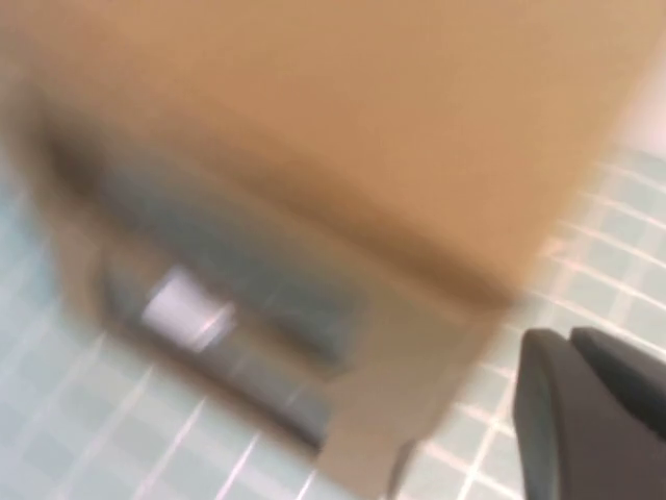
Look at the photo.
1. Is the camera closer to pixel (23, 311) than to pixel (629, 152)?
yes
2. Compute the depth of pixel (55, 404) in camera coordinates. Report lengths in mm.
465mm
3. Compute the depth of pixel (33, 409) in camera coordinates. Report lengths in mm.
463mm
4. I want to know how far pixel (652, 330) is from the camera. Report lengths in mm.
508mm
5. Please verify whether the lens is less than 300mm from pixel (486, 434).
no
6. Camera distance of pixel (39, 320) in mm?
499mm
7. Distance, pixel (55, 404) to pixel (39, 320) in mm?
73mm
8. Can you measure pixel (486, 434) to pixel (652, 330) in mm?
168mm
